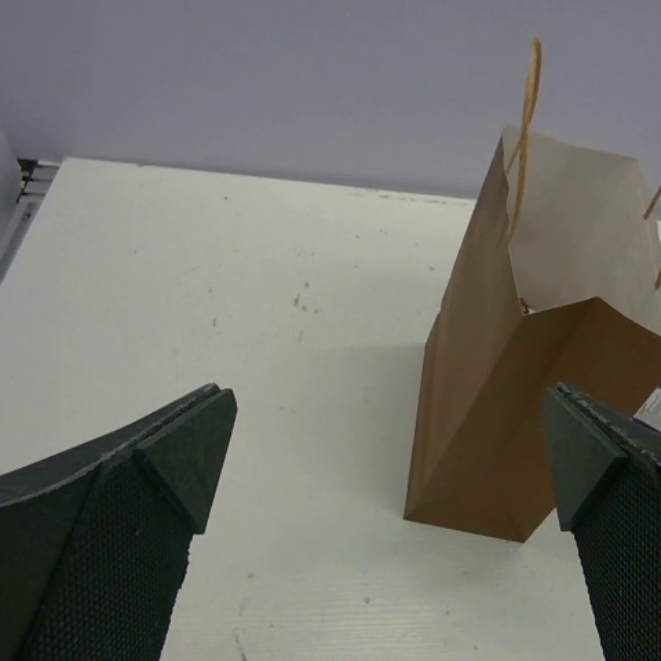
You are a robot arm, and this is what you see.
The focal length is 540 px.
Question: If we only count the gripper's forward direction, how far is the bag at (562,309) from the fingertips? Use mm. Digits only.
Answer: 121

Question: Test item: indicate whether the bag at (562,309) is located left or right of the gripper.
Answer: right

